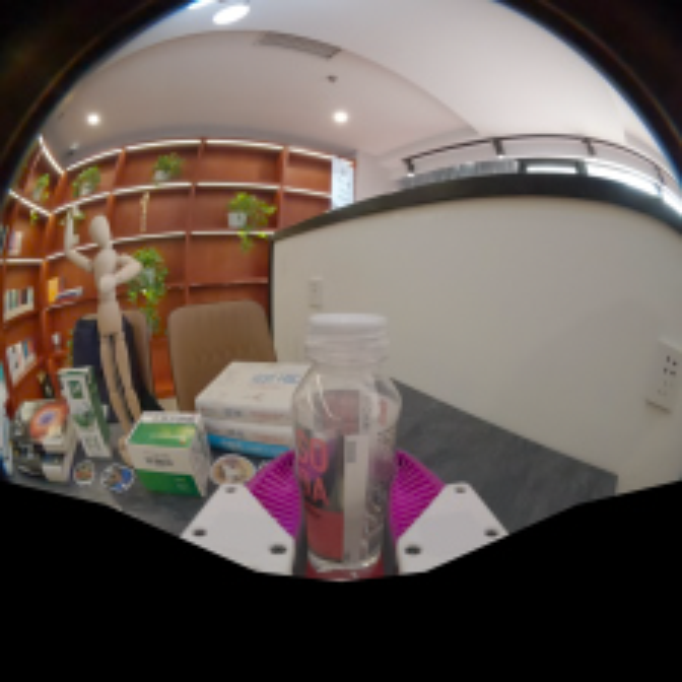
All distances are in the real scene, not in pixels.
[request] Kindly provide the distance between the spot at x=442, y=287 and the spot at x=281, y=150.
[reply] roughly 7.7 feet
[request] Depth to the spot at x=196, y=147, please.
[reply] roughly 5.2 feet
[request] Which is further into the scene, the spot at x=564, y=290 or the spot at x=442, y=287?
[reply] the spot at x=442, y=287
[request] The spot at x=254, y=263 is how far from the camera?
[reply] roughly 7.4 feet
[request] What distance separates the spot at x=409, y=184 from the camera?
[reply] roughly 8.1 feet
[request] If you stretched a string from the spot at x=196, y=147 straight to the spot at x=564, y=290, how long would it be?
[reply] roughly 8.7 feet
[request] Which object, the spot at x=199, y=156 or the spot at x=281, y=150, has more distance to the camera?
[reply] the spot at x=281, y=150
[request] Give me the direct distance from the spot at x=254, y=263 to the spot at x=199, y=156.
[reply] roughly 3.8 feet
